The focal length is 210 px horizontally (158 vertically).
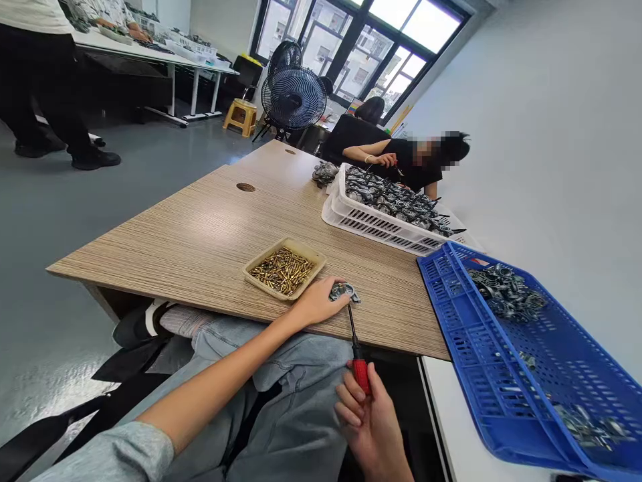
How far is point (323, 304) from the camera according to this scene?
0.377 m

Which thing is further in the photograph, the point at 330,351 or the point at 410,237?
the point at 410,237

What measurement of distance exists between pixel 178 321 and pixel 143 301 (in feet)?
0.360

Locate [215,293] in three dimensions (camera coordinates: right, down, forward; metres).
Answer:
(-0.190, 0.123, 0.375)

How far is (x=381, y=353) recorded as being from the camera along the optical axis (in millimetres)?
704

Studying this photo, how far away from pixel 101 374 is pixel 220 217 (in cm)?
87.4

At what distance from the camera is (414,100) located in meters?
3.601

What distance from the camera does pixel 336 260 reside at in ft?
1.925

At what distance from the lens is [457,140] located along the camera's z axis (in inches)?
41.96

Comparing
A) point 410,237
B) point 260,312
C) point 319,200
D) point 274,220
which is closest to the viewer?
point 260,312

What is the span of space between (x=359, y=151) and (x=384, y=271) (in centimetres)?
106.8

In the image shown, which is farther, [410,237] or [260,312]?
[410,237]

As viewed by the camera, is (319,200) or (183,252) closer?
(183,252)

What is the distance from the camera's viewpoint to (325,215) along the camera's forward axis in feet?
2.368

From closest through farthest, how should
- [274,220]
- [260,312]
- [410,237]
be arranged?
[260,312]
[274,220]
[410,237]

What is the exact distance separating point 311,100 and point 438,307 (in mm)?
1710

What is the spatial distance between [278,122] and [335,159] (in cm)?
63.8

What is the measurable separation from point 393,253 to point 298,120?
61.50 inches

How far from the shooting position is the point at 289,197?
75.6cm

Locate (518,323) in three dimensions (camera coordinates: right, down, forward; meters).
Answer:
(0.674, 0.373, 0.740)

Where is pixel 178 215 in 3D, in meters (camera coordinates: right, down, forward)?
(-0.324, -0.076, 0.469)

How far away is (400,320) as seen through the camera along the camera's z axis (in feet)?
1.717

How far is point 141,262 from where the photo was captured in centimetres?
36.0
